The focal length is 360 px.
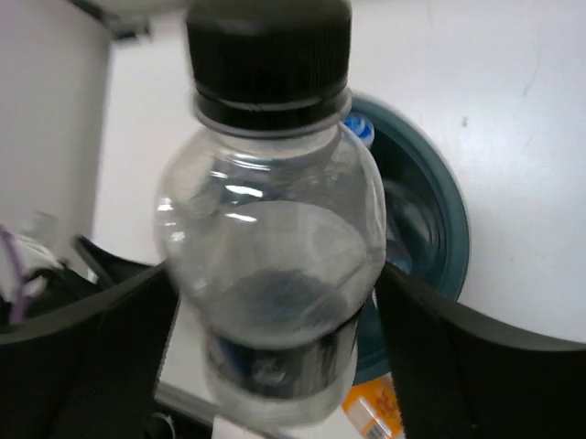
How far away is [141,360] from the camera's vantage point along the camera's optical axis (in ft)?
0.364

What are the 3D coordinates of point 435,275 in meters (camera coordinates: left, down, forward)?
(-0.103, 0.037, 0.259)

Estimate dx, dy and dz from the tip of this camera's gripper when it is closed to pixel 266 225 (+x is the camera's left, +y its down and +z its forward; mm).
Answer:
(3, -16, -18)

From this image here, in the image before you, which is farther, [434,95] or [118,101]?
[118,101]

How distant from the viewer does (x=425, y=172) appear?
0.249 metres

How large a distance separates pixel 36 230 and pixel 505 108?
59.0 centimetres

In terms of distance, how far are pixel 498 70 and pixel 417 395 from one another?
478 millimetres

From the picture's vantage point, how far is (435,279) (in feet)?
0.846

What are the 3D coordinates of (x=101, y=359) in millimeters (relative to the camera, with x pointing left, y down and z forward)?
(48, 34, 88)

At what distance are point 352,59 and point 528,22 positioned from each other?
0.223 meters

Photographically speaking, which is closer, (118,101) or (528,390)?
(528,390)

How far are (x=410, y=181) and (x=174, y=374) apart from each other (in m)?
0.596

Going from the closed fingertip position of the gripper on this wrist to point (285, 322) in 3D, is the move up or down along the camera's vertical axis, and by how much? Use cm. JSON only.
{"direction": "down", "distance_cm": 2.0}

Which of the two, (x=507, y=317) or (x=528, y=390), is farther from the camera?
(x=507, y=317)

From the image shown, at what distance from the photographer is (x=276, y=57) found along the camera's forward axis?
9.3 centimetres

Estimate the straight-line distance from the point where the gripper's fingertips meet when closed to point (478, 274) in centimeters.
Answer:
38.2

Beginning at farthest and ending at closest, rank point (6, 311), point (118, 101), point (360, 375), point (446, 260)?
point (118, 101), point (6, 311), point (360, 375), point (446, 260)

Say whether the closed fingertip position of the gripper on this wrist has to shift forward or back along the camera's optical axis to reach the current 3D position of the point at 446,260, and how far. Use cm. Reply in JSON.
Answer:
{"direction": "forward", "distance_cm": 9.3}

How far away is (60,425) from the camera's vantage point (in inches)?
2.98

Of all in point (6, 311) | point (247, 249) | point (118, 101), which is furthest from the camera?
point (118, 101)

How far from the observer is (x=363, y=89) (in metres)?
0.525

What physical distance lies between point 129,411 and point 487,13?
22.20 inches

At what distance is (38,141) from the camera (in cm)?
69.6

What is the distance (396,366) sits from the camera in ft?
0.392

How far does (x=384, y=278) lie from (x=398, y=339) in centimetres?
2.6

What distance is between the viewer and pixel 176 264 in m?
0.138

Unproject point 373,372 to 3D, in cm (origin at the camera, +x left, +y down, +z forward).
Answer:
(-5.8, 10.8, 26.0)
